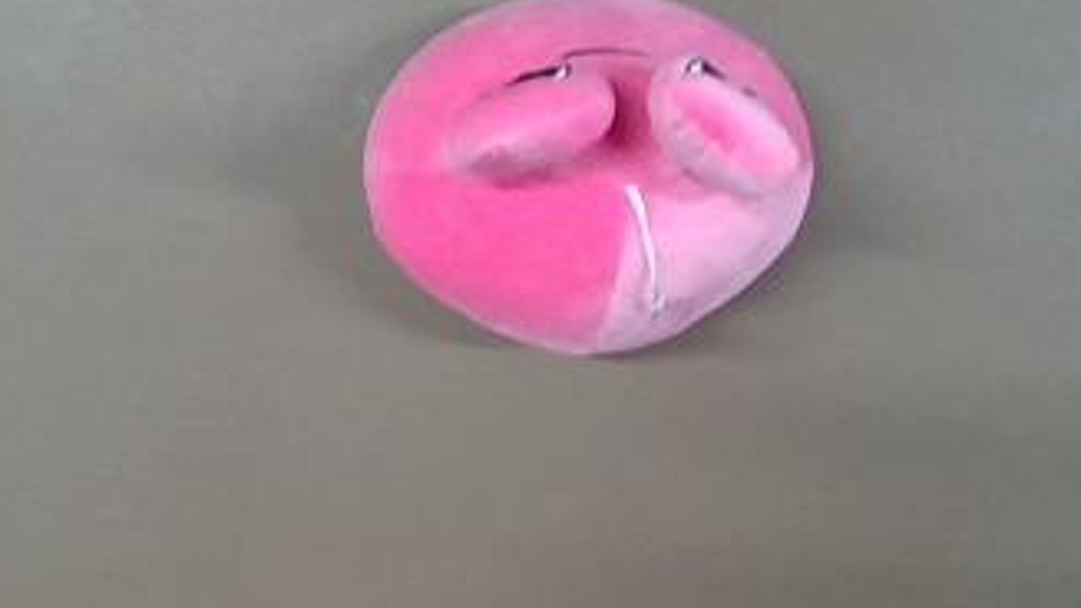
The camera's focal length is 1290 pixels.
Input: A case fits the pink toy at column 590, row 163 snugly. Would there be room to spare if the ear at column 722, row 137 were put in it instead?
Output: yes
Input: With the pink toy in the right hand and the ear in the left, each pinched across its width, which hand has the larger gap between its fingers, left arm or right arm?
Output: right arm
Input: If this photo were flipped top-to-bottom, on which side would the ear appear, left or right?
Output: right
